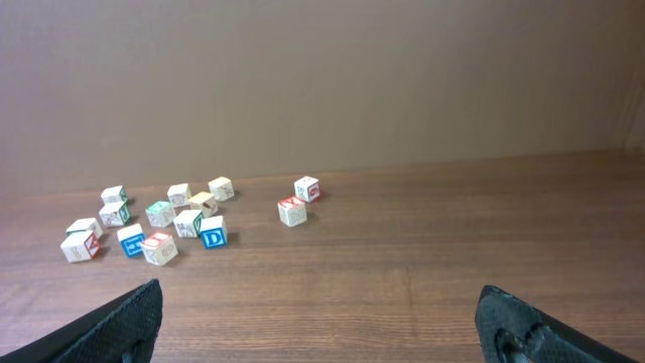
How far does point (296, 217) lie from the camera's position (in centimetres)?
47.1

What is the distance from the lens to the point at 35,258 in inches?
18.48

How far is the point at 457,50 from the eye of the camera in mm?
533

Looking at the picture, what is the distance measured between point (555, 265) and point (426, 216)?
0.513ft

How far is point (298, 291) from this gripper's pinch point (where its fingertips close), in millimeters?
272

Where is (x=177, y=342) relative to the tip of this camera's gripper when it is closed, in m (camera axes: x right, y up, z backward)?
(-0.135, -0.120, -0.215)

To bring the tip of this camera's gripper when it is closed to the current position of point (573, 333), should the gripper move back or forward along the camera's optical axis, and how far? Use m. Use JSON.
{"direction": "back", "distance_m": 0.029}

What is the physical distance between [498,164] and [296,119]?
36.9 cm

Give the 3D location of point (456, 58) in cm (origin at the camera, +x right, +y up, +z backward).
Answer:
(22.6, 20.1, -53.8)

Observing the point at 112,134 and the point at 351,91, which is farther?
the point at 112,134

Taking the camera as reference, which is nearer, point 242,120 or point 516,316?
point 516,316

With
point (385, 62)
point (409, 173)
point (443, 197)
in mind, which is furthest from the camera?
point (409, 173)

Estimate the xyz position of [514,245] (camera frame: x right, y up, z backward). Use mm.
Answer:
(228, -76, -380)

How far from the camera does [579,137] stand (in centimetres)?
58.5

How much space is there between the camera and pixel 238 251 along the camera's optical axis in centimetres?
43.1

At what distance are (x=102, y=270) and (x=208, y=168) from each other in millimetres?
271

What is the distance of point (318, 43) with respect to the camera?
0.538 meters

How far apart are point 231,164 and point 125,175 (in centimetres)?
22.6

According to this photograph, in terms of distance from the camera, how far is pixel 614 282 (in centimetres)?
31.6

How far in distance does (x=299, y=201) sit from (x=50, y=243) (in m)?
0.396

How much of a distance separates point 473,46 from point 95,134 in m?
0.704

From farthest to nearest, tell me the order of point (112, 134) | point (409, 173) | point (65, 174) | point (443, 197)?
point (65, 174) > point (112, 134) > point (409, 173) > point (443, 197)

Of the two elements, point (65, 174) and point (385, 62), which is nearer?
point (385, 62)

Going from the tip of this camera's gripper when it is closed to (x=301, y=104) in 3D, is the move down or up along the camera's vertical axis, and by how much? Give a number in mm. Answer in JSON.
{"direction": "up", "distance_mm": 171}

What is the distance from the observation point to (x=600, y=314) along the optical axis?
0.287 metres

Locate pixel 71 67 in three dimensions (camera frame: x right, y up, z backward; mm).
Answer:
(-439, 200, -572)

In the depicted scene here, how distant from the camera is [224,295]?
359 millimetres
